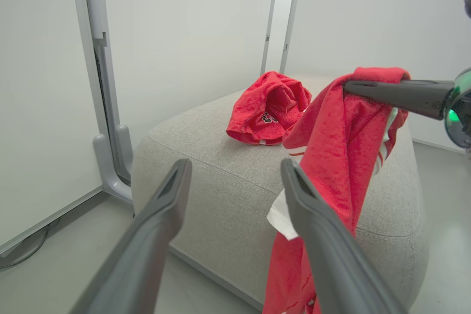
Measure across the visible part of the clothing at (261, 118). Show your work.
Real span ≈ 14.8 cm
Opposite edges: (243, 142), (292, 79)
Apparent span = √((292 − 243)² + (142 − 79)²) = 80 px
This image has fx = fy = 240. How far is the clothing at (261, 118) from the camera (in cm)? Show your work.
Distance from the camera = focal length × real span ÷ apparent span = 240 × 14.8 ÷ 80 = 44.4 cm
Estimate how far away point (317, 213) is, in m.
0.066
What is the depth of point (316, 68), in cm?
133.5
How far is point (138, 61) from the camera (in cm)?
69.5
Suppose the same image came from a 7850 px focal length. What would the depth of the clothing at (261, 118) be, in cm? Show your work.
Distance from the camera = focal length × real span ÷ apparent span = 7850 × 14.8 ÷ 80 = 1452.2 cm
